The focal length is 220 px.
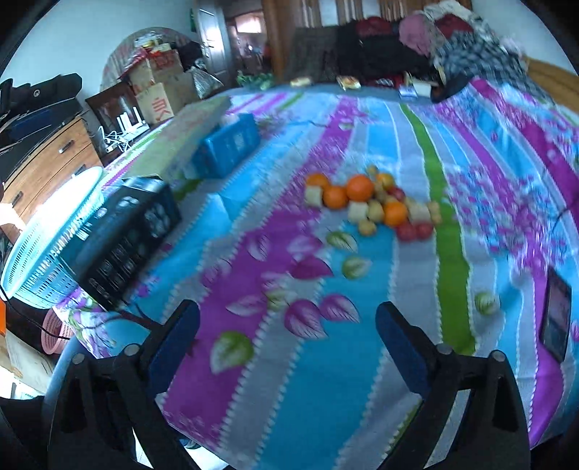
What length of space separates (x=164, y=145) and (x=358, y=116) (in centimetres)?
55.4

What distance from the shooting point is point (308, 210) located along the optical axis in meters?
0.32

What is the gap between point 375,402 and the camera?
0.472 ft

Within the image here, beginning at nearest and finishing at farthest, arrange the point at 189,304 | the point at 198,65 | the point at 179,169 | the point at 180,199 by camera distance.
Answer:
the point at 189,304 < the point at 179,169 < the point at 180,199 < the point at 198,65

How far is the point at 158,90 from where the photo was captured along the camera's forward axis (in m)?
1.18

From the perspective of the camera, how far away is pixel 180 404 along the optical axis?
0.16 meters

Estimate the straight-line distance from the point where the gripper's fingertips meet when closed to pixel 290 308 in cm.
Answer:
9.5

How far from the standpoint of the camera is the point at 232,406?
15.8cm

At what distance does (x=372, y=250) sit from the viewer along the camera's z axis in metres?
0.26

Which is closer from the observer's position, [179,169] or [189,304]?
[189,304]

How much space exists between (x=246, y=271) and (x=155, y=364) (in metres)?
0.20

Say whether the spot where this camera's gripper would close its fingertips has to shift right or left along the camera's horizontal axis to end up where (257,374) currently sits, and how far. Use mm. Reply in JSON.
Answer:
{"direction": "left", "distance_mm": 30}

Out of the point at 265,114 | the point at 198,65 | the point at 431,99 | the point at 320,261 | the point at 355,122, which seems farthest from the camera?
the point at 198,65

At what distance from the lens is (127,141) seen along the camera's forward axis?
108.5 centimetres

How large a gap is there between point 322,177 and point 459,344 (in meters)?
0.29

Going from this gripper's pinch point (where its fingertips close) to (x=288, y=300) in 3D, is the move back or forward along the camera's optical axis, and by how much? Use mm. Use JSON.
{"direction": "forward", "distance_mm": 96}

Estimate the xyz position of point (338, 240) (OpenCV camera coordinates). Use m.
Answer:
(0.063, -0.001, 0.279)

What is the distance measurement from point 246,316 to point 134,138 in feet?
5.44

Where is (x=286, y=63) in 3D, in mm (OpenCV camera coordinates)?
(-21, -1598, 1536)

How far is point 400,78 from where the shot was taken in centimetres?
107.7

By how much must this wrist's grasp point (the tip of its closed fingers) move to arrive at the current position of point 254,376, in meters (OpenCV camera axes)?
(-0.032, 0.088, 0.046)

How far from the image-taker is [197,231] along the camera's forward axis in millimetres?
309

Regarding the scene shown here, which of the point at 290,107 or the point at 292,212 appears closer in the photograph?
the point at 292,212

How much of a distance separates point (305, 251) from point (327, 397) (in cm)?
16.8

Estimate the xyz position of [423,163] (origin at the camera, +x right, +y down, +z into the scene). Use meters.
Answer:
(0.279, -0.160, 0.382)

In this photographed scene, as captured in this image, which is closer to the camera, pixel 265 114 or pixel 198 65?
pixel 265 114

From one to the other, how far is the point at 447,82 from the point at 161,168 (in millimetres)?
1167
